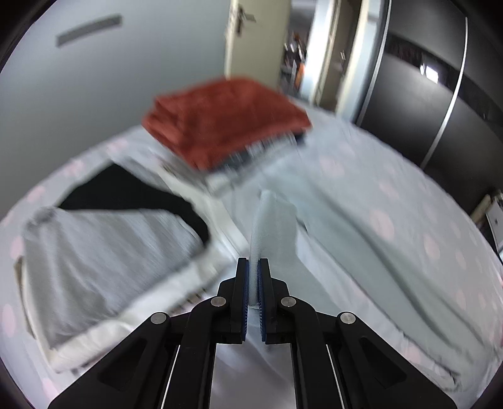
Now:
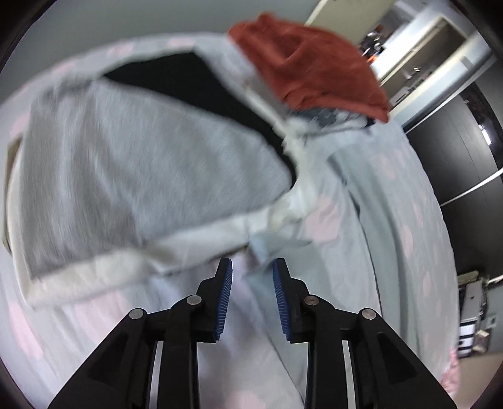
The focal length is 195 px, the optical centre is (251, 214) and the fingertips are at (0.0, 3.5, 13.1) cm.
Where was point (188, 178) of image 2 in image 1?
[125, 262]
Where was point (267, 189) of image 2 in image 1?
[183, 249]
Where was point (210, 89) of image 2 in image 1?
[128, 190]
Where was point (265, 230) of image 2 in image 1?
[199, 280]
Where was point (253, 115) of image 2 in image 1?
[166, 195]
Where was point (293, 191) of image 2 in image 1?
[216, 241]
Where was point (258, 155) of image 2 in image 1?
[171, 226]
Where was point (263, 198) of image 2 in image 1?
[182, 257]
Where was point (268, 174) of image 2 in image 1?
[181, 238]
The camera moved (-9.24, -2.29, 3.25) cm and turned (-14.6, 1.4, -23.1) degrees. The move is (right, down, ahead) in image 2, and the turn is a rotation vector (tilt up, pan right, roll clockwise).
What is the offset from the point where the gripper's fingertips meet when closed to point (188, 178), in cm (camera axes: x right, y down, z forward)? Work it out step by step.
Match in image 1: (125, 262)
Lens distortion: too large to triangulate
Depth: about 13.6 cm
Right of the camera: about -4.7 cm
Down from the camera: about -2.6 cm
From the fingertips = (right, down, depth) - fingertips = (-4.7, -2.6, 13.6) - (0.0, 3.5, 13.1) = (-4.7, -6.1, 0.5) cm
Between the fingers? no
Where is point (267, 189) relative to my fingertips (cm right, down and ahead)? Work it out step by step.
Match in image 1: (183, 249)
Lens distortion: small
Without the rotation = (183, 249) rotated by (14.6, -1.4, 23.1) degrees = (179, 169)
Shift in x = 179 - 267 = -88 px
Pixels from centre = 179 - 251 = -72 px
Depth = (focal length * move right - pixels from centre * move ahead) / shift = (195 * (-9.24) - (-72) * 3.25) / (-88) = (-1801.8 - (-234)) / (-88) = -1567.8 / (-88) = 17.8 cm
Right of the camera = (x - centre x) * depth / focal length = (267 - 251) * 17.8 / 195 = 1.5 cm
Down from the camera = (y - centre y) * depth / focal length = (189 - 214) * 17.8 / 195 = -2.3 cm
From the fingertips = (right, down, depth) - fingertips = (1.5, -2.3, 17.8) - (0.0, 3.5, 13.1) = (1.5, -5.8, 4.7) cm
Between the fingers? no
